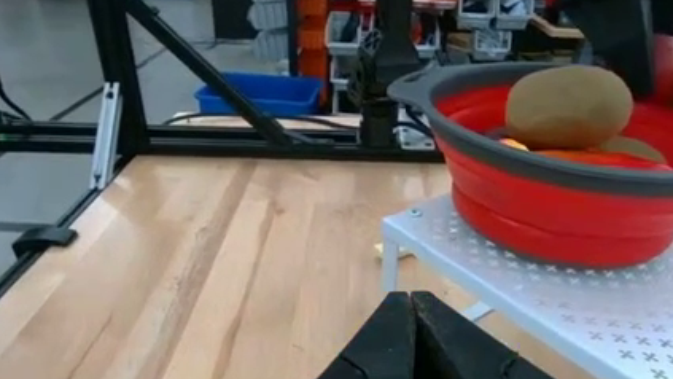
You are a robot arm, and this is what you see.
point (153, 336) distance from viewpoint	438 millimetres.
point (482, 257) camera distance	306 millimetres.
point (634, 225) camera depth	252 millimetres.
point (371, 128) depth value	748 millimetres.
